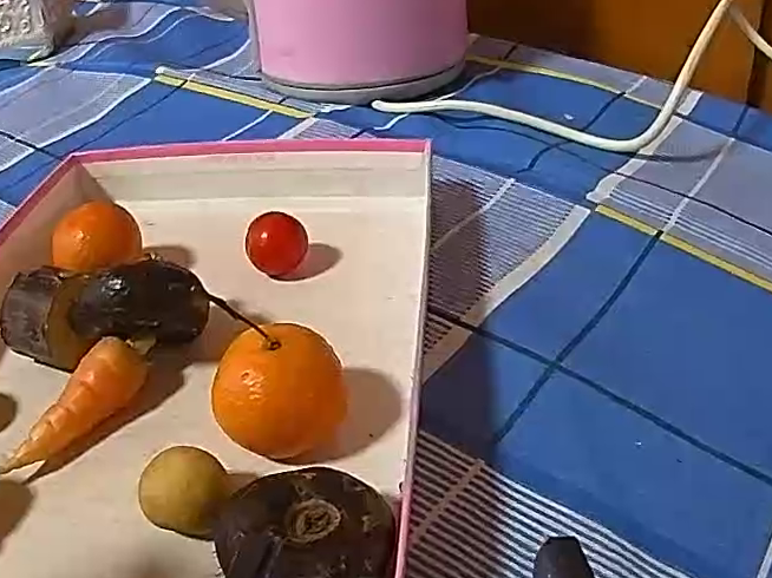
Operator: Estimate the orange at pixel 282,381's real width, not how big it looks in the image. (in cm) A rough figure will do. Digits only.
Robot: 4
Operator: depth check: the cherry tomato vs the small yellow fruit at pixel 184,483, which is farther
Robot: cherry tomato
